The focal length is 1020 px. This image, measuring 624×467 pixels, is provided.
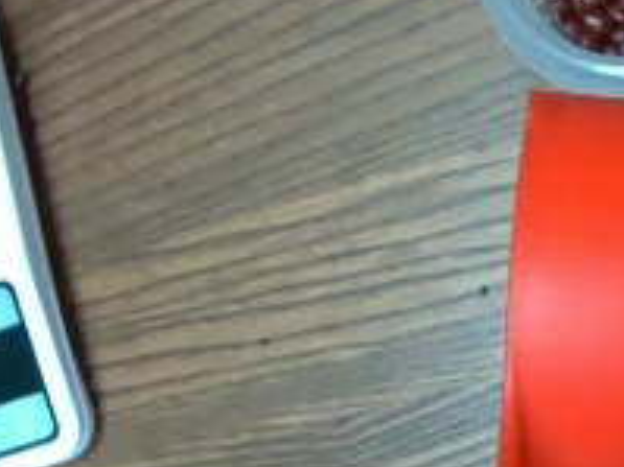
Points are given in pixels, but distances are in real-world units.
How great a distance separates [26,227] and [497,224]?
158mm

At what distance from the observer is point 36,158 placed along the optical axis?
388 millimetres

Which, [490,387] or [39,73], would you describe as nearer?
[490,387]

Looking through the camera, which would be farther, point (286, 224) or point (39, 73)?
point (39, 73)

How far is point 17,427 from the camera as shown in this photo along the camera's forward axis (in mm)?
361

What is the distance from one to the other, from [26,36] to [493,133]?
0.586 ft

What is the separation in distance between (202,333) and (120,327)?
31mm

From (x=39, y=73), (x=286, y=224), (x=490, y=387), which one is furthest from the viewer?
(x=39, y=73)

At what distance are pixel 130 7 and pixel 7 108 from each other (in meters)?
0.054

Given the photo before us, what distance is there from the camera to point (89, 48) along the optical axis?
1.257 ft

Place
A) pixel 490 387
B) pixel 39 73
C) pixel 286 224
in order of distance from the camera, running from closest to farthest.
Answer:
pixel 490 387 → pixel 286 224 → pixel 39 73

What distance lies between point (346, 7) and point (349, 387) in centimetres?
12.5

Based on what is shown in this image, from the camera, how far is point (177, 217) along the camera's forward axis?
1.189 feet

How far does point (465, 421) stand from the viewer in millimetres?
313

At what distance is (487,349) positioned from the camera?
12.27 inches

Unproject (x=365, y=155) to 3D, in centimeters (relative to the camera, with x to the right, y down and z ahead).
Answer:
(1.9, -2.5, 33.6)

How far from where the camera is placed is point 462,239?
0.319 m

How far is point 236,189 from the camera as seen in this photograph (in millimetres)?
354

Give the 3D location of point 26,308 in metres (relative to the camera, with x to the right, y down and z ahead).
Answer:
(-0.090, 0.025, 0.359)

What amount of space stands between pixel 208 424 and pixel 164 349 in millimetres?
30

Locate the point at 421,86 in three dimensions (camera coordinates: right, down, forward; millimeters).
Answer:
(36, -47, 329)

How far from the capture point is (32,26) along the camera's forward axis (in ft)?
1.293
